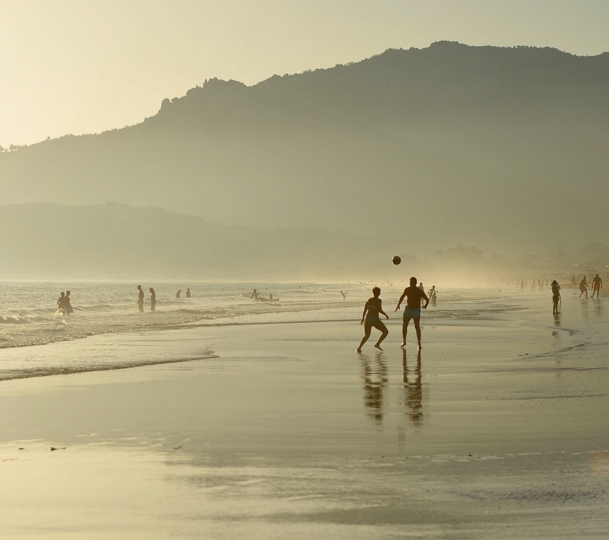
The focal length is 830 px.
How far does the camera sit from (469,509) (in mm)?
6860

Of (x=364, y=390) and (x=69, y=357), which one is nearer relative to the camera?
(x=364, y=390)

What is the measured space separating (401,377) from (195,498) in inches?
405

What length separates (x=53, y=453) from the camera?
385 inches

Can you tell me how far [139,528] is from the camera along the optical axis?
6527mm

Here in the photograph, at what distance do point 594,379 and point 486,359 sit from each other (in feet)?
16.5

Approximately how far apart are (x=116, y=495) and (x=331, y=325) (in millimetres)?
33208

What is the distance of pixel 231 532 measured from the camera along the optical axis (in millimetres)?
6380

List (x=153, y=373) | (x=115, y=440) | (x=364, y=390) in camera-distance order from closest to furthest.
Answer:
(x=115, y=440)
(x=364, y=390)
(x=153, y=373)

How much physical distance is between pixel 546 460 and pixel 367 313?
1607 cm

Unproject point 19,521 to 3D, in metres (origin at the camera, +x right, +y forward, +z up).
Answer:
(-2.33, 6.83, -2.06)

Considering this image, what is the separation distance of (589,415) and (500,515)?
18.1 ft

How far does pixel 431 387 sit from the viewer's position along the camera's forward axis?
609 inches

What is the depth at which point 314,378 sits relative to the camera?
17.4 m

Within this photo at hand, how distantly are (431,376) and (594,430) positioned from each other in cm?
701

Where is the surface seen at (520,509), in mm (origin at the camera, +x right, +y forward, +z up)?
(1783, 6810, -1974)

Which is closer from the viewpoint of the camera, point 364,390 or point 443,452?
point 443,452

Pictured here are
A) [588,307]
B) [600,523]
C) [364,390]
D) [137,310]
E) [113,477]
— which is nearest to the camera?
[600,523]

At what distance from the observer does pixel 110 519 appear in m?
6.83

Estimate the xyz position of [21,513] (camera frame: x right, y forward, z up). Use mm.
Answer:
(-2390, 7075, -2065)

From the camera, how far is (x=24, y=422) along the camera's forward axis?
40.0 ft

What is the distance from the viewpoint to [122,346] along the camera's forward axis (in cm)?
2808

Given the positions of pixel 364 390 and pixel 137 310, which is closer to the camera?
pixel 364 390
